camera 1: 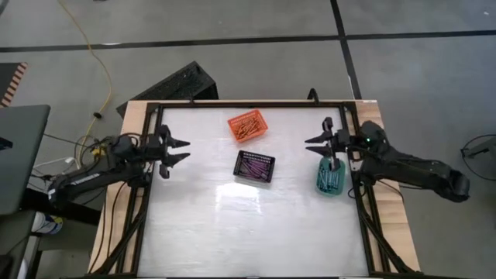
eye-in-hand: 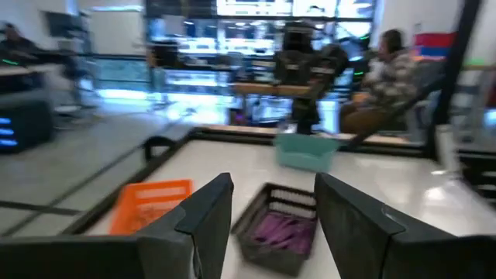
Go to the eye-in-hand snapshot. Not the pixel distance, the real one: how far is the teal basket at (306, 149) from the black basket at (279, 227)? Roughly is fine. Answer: Around 34 centimeters.
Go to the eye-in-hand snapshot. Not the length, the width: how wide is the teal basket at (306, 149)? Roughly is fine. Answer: Around 15 centimeters.
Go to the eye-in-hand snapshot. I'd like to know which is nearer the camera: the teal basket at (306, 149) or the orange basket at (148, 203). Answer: The orange basket.
